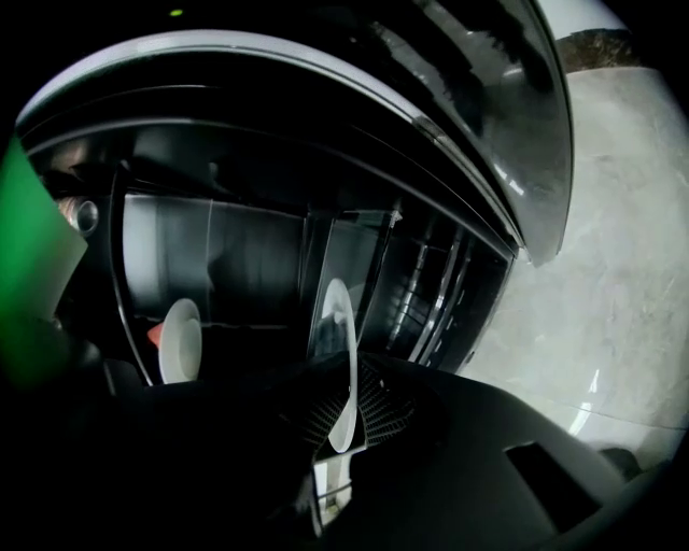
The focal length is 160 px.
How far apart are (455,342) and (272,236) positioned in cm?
40.5

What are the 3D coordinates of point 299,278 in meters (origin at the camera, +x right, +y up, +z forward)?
(-0.121, -0.007, 0.364)

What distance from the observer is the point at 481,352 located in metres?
0.234

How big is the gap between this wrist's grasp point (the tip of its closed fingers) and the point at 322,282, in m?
0.146

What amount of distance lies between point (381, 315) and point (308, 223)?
0.811 ft

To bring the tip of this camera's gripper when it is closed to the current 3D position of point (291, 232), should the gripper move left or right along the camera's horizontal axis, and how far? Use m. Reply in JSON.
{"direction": "left", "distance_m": 0.124}

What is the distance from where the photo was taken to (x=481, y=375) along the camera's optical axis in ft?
0.740

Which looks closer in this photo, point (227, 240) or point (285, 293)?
point (227, 240)

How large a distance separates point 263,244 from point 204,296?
0.563 ft

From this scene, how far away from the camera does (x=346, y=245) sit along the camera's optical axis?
242 millimetres

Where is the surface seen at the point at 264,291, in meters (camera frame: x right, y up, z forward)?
(-0.197, -0.035, 0.338)

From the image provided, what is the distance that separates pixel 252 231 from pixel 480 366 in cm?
50.8

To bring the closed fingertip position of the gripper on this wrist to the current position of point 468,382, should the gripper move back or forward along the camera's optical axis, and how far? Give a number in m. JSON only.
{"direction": "back", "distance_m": 0.049}

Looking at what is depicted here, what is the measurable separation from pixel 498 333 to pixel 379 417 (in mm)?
273

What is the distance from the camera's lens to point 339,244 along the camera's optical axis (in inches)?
9.38

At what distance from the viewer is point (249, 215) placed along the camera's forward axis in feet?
0.908

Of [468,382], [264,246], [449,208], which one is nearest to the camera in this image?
[468,382]

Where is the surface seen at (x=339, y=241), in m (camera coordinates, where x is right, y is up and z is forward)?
(-0.019, 0.050, 0.237)

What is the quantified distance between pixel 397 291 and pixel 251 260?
1.009ft

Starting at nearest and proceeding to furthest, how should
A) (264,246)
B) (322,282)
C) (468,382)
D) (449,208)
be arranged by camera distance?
(468,382), (449,208), (322,282), (264,246)

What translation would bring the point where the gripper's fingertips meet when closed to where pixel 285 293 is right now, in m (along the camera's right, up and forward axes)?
(-0.149, 0.011, 0.257)

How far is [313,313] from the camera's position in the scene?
0.821 ft

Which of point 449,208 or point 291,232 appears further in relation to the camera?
point 291,232

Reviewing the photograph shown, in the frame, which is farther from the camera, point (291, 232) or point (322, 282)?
point (291, 232)

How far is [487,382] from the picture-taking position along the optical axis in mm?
215

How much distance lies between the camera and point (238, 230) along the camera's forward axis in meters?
0.275

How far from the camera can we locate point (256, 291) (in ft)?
1.080
